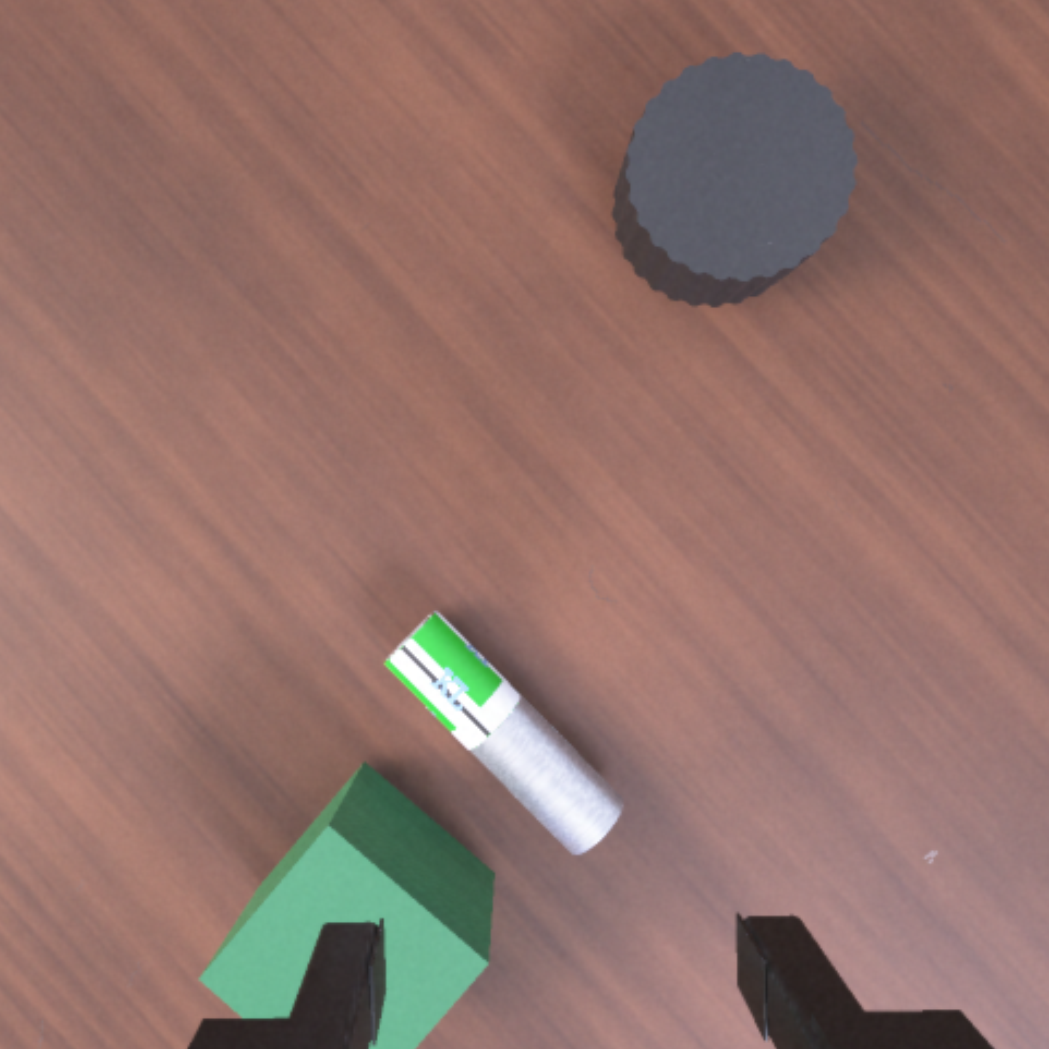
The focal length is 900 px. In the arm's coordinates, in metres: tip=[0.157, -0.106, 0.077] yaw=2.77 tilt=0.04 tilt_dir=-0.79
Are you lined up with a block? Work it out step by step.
Block: pixel (365, 884)
Where the gripper would land: (549, 829)
Gap right in the picture: about -0.040 m
Gap up in the picture: about 0.001 m
Picture right, in the arm's axes = (cos(yaw), sin(yaw)) = (cos(2.77), sin(2.77)) = (-0.932, 0.363)
Picture up, in the arm's axes = (-sin(yaw), cos(yaw)) = (-0.363, -0.932)
Move = gap right * picture right + gap up * picture up = -0.040 * (-0.932, 0.363) + 0.001 * (-0.363, -0.932) = (0.037, -0.015) m
Goal = tip + move = (0.157, -0.106) + (0.037, -0.015) = (0.194, -0.121) m
Distance to move = sqrt(0.037^2 + (-0.015)^2) = 0.040 m
Lined up (within 0.02 m)? 0.040 >= 0.02, so no
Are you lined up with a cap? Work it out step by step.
Cap: pixel (733, 179)
Where the gripper would land: (549, 829)
Gap right in the picture: about 0.044 m
Gap up in the picture: about 0.147 m
Picture right, in the arm's axes = (cos(yaw), sin(yaw)) = (cos(2.77), sin(2.77)) = (-0.932, 0.363)
Picture up, in the arm's axes = (-sin(yaw), cos(yaw)) = (-0.363, -0.932)
Move = gap right * picture right + gap up * picture up = 0.044 * (-0.932, 0.363) + 0.147 * (-0.363, -0.932) = (-0.094, -0.121) m
Goal = tip + move = (0.157, -0.106) + (-0.094, -0.121) = (0.063, -0.227) m
Distance to move = sqrt((-0.094)^2 + (-0.121)^2) = 0.153 m
Lined up (within 0.02 m)? 0.153 >= 0.02, so no
